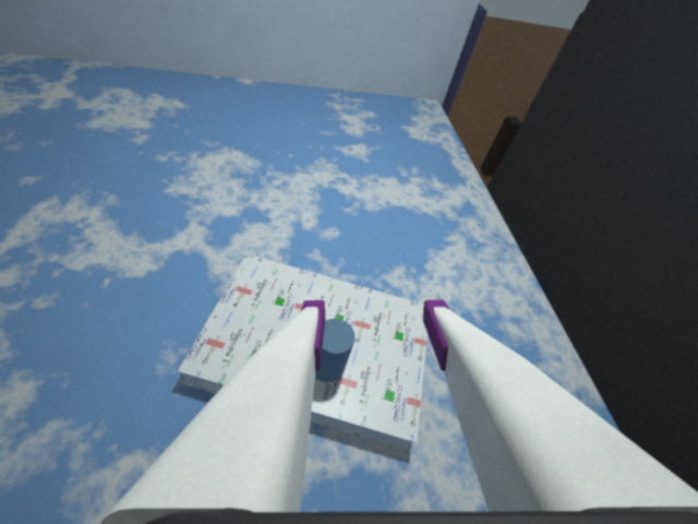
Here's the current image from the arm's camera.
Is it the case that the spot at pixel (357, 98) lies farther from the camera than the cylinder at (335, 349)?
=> Yes
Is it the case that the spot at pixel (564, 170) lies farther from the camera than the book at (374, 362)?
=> Yes
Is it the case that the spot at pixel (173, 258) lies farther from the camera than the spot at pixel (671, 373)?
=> No
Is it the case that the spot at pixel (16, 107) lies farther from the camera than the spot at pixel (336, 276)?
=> Yes
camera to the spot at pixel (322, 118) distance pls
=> Roughly 64.0 cm from the viewpoint.
